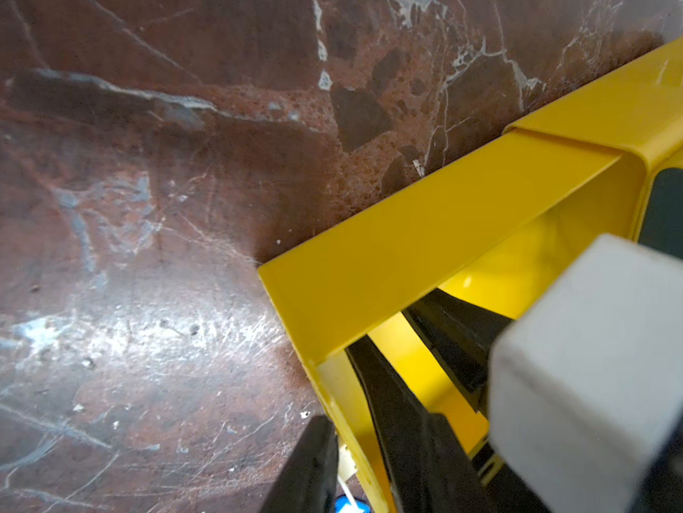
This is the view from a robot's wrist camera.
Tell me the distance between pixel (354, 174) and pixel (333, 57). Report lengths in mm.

45

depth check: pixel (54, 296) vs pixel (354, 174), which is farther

pixel (354, 174)

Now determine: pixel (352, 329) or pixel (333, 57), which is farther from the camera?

pixel (333, 57)

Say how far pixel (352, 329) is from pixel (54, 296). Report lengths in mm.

93

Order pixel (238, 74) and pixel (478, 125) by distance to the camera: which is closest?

pixel (238, 74)

